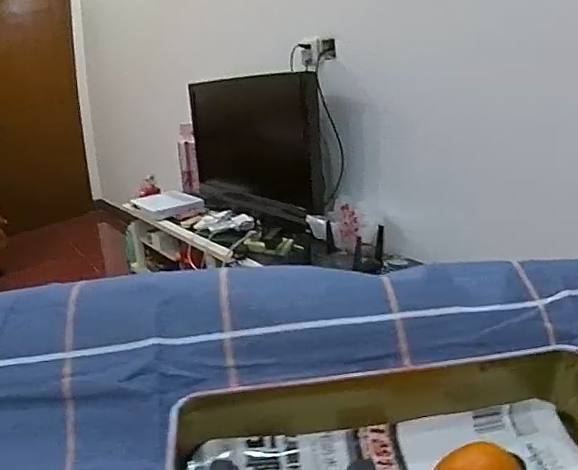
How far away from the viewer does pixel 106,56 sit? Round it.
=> 11 ft.
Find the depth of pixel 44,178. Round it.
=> 13 ft.
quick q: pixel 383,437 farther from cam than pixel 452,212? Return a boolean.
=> False
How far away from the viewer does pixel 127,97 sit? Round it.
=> 11 ft.
